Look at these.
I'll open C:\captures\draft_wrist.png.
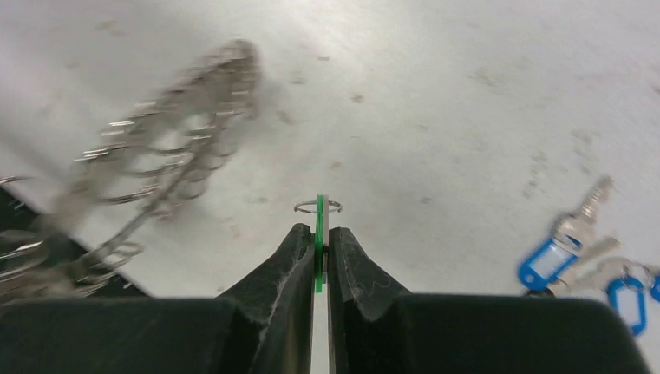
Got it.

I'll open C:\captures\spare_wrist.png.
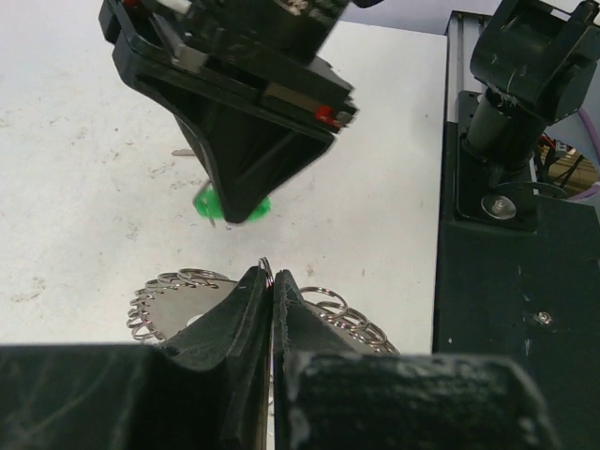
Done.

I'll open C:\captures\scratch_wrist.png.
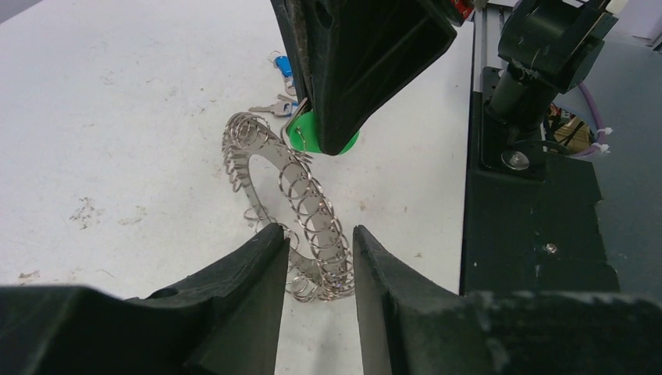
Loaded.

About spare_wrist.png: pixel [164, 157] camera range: 40.0 cm
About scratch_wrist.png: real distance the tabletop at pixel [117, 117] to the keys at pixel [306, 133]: 33.7 cm
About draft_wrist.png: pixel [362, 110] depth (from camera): 22.7 cm
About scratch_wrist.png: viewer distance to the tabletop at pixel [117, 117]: 39.7 cm
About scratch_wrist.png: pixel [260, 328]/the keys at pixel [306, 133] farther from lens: the keys at pixel [306, 133]
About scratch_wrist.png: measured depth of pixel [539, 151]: 38.0 cm
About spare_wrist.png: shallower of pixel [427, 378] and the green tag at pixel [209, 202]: pixel [427, 378]
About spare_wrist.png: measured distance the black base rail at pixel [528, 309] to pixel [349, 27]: 45.2 cm
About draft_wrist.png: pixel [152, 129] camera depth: 23.3 cm
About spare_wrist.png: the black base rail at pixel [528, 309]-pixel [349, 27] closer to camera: the black base rail at pixel [528, 309]
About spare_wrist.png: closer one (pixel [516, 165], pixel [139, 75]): pixel [139, 75]
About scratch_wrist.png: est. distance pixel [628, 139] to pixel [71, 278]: 61.3 cm
